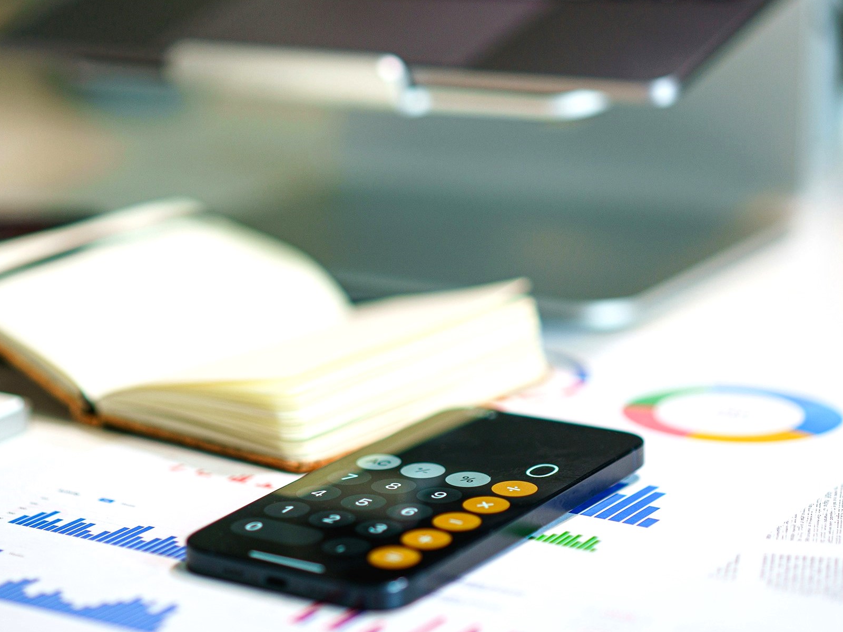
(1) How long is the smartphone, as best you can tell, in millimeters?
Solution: 149 millimetres
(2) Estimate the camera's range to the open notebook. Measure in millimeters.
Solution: 787 millimetres
